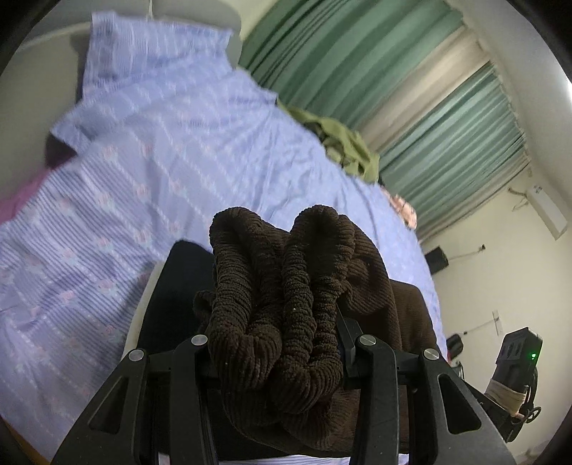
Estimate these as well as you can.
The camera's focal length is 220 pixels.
distance from camera to the dark brown ribbed pants at pixel (286, 286) in inches? Answer in JSON. Answer: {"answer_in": 3.5}
Distance of the surface at (453, 331) from camera < 160 inches? Answer in JSON. Answer: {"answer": true}
How far does the camera sit from the surface at (446, 332) in inches? Answer in JSON. Answer: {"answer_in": 82.1}
In terms of distance from the camera, does the surface at (427, 290) exceed the surface at (466, 184)? Answer in JSON. Answer: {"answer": false}
Please report the distance between the lens and the surface at (340, 378). I need it in inches. Answer in JSON. Answer: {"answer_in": 2.6}
From this vantage point, how far off is the surface at (203, 205) in inches? Answer in JSON. Answer: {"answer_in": 14.6}
Estimate the real-world distance between the dark brown ribbed pants at pixel (286, 286) and the surface at (163, 237). I need it in inches. Answer in JSON. Answer: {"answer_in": 12.1}
what is distance of the surface at (163, 237) to the camera
I need it in inches. Answer in JSON. Answer: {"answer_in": 12.7}
